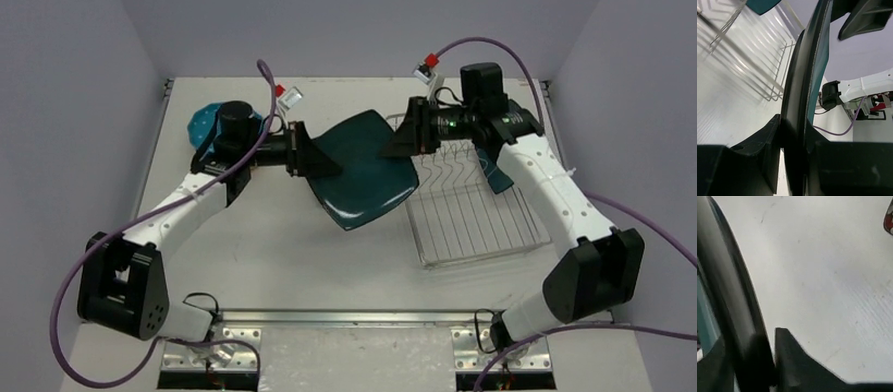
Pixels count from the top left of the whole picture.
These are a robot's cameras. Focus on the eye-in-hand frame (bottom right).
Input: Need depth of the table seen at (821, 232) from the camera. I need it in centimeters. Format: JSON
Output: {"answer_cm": 48.6}
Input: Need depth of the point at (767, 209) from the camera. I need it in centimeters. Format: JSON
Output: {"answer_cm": 56.0}
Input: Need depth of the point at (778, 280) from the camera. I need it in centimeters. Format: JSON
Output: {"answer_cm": 52.8}
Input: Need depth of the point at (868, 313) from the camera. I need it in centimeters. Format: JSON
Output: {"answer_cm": 42.8}
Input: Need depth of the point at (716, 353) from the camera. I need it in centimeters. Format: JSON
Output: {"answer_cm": 10.7}
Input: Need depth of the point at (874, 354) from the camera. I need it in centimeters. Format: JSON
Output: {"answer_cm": 41.7}
